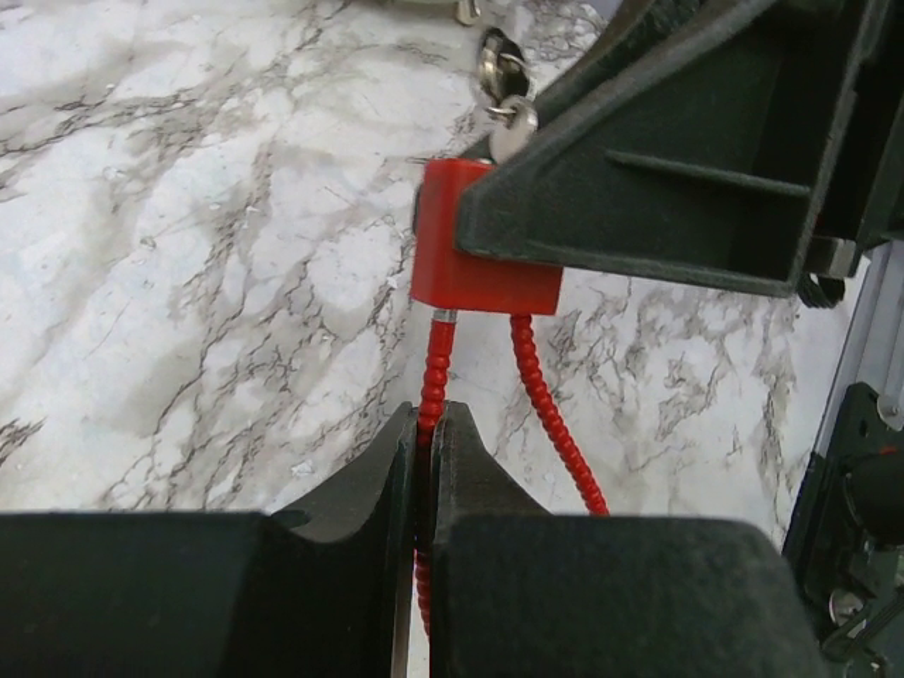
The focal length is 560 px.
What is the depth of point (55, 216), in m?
0.277
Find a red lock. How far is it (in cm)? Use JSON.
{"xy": [449, 278], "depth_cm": 11.6}
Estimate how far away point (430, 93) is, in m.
0.403
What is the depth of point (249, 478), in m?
0.266
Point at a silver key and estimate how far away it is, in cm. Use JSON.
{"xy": [510, 134], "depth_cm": 12.0}
